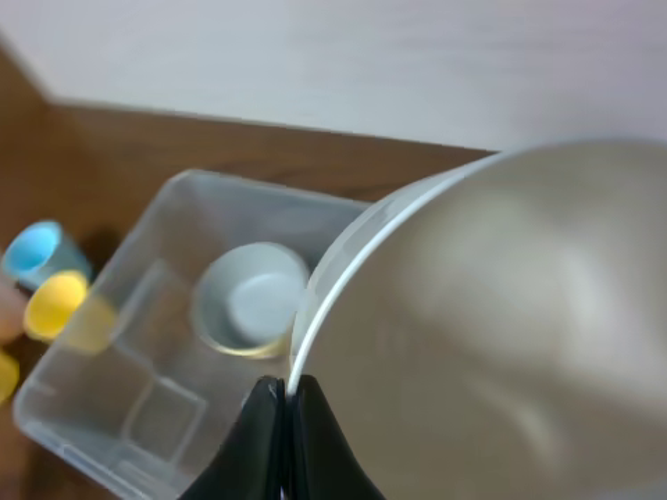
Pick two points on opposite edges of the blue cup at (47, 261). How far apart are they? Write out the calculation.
Actual size ≈ 7.6 cm
Edges: (22, 283), (72, 241)
Size in pixels = √((72 - 22)² + (283 - 241)²) = 65 px
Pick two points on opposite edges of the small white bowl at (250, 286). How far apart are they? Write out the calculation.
Actual size ≈ 11.7 cm
Edges: (231, 353), (263, 243)
Size in pixels = √((263 - 231)² + (353 - 243)²) = 115 px
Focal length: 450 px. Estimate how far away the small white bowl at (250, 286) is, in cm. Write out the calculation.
Distance = focal length · actual size / size in pixels = 450 · 11.7 / 115 = 45.8 cm
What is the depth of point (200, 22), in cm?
58.1
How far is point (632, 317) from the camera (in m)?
0.128
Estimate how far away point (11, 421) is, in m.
0.531
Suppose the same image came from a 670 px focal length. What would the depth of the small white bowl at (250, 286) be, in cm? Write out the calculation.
Distance = focal length · actual size / size in pixels = 670 · 11.7 / 115 = 68.2 cm
